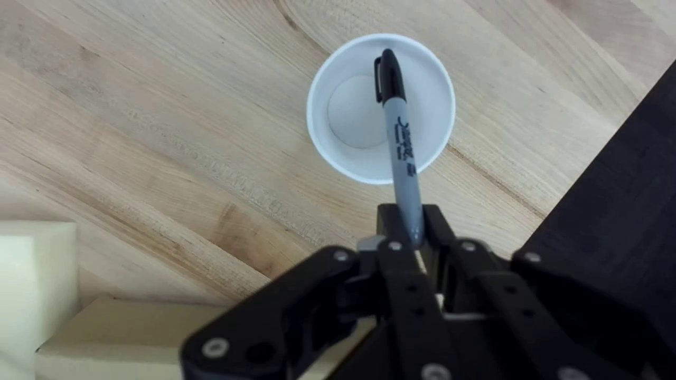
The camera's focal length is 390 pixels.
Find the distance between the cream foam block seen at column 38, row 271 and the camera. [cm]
approx. 29.9 cm
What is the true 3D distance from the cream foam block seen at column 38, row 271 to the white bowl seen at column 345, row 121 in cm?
approx. 26.8 cm
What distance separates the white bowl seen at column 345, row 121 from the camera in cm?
approx. 33.1 cm
